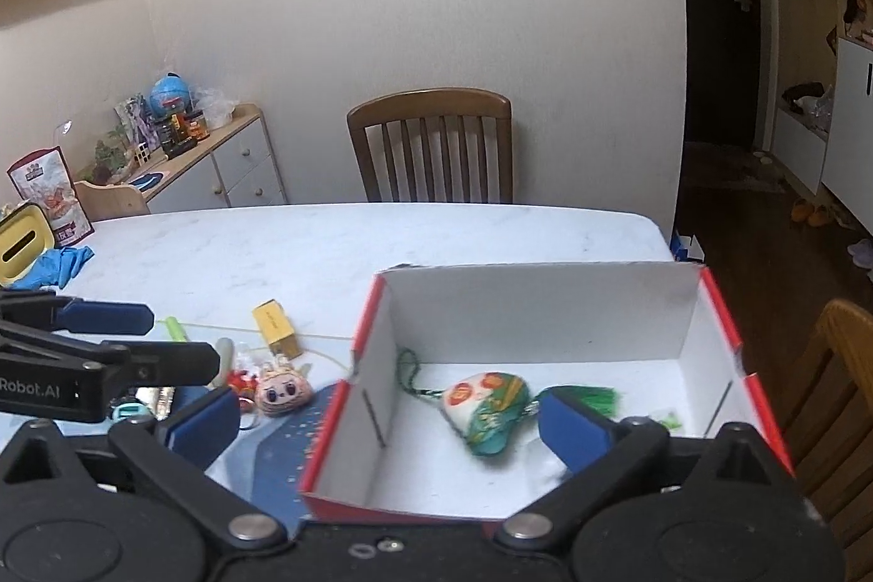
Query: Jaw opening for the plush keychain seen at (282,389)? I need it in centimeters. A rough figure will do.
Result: 5 cm
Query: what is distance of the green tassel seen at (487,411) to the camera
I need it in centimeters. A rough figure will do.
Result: 34 cm
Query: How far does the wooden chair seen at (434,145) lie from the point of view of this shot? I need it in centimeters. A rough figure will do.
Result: 130 cm
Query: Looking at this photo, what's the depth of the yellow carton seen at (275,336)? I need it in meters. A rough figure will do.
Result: 0.47 m
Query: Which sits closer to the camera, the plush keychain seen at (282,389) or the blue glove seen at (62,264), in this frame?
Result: the plush keychain
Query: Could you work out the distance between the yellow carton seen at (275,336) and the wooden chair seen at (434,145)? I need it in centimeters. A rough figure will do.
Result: 97 cm
